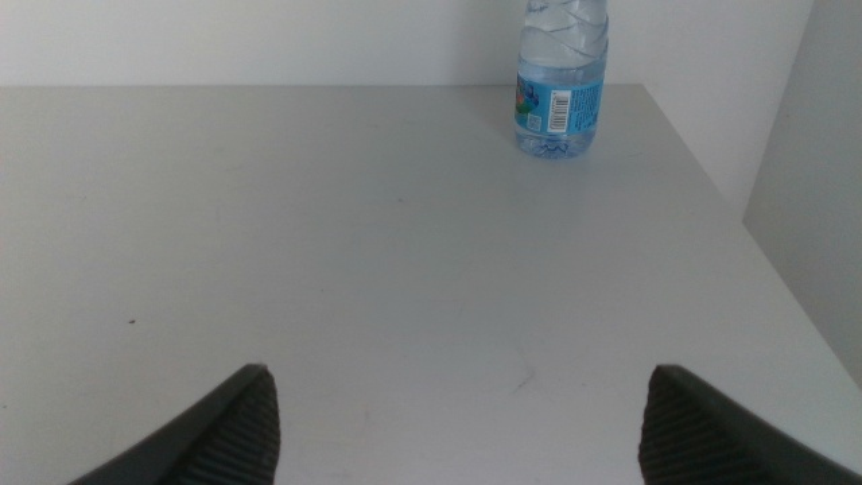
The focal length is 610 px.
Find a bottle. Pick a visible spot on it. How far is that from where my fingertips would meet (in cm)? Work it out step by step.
Where the fingertips would meet: at (464, 404), depth ≈ 11.9 cm
Bottle: at (563, 34), depth ≈ 42.5 cm
Ahead = object depth − fingertip depth = 42.5 − 11.9 = 30.6 cm
Right of the fingertips ≈ 8.6 cm
Down from the fingertips ≈ -17.6 cm
Total distance = √(ahead² + right² + down²) = √(30.6² + 8.6² + (-17.6)²) = 36.3 cm
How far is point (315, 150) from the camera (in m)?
0.508
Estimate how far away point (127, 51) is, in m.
0.590
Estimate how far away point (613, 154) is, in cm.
50.4
